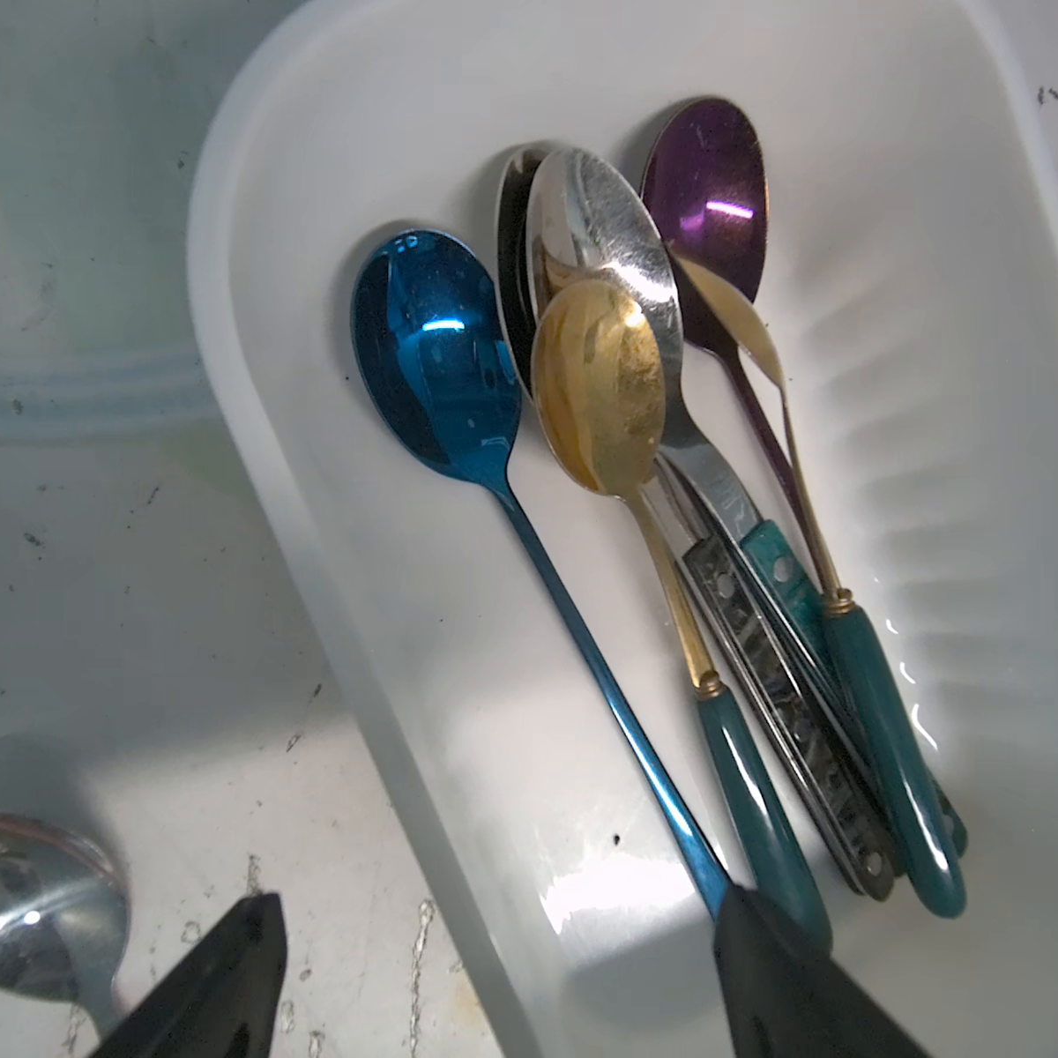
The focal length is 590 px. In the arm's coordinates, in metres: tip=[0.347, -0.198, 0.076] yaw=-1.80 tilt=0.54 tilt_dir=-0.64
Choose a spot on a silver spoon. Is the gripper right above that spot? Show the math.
Silver spoon: pixel (16, 897)
Spot straight below the gripper: (449, 762)
Offset right in the picture ~ -0.090 m
Offset up in the picture ~ -0.013 m
Picture right, in the arm's axes = (cos(yaw), sin(yaw)) = (cos(-1.80), sin(-1.80)) = (-0.227, -0.974)
Picture up, in the arm's axes = (-sin(yaw), cos(yaw)) = (0.974, -0.227)
Move = offset right * picture right + offset up * picture up = -0.090 * (-0.227, -0.974) + (-0.013) * (0.974, -0.227) = (0.008, 0.091) m
New position = tip + move = (0.347, -0.198) + (0.008, 0.091) = (0.355, -0.107) m
Length of the move = sqrt(0.008**2 + 0.091**2) = 0.091 m
Lined up (within 0.02 m)? 0.091 >= 0.02, so no
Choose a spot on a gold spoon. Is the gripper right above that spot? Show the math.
Gold spoon: pixel (598, 380)
Spot straight below the gripper: (449, 762)
Offset right in the picture ~ 0.030 m
Offset up in the picture ~ 0.088 m
Picture right, in the arm's axes = (cos(yaw), sin(yaw)) = (cos(-1.80), sin(-1.80)) = (-0.227, -0.974)
Picture up, in the arm's axes = (-sin(yaw), cos(yaw)) = (0.974, -0.227)
Move = offset right * picture right + offset up * picture up = 0.030 * (-0.227, -0.974) + 0.088 * (0.974, -0.227) = (0.079, -0.049) m
New position = tip + move = (0.347, -0.198) + (0.079, -0.049) = (0.426, -0.247) m
Length of the move = sqrt(0.079**2 + (-0.049)**2) = 0.093 m
Lined up (within 0.02 m)? 0.093 >= 0.02, so no
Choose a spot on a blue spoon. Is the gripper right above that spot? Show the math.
Blue spoon: pixel (439, 372)
Spot straight below the gripper: (449, 762)
Offset right in the picture ~ -0.005 m
Offset up in the picture ~ 0.089 m
Picture right, in the arm's axes = (cos(yaw), sin(yaw)) = (cos(-1.80), sin(-1.80)) = (-0.227, -0.974)
Picture up, in the arm's axes = (-sin(yaw), cos(yaw)) = (0.974, -0.227)
Move = offset right * picture right + offset up * picture up = -0.005 * (-0.227, -0.974) + 0.089 * (0.974, -0.227) = (0.088, -0.015) m
New position = tip + move = (0.347, -0.198) + (0.088, -0.015) = (0.435, -0.213) m
Length of the move = sqrt(0.088**2 + (-0.015)**2) = 0.089 m
Lined up (within 0.02 m)? 0.089 >= 0.02, so no
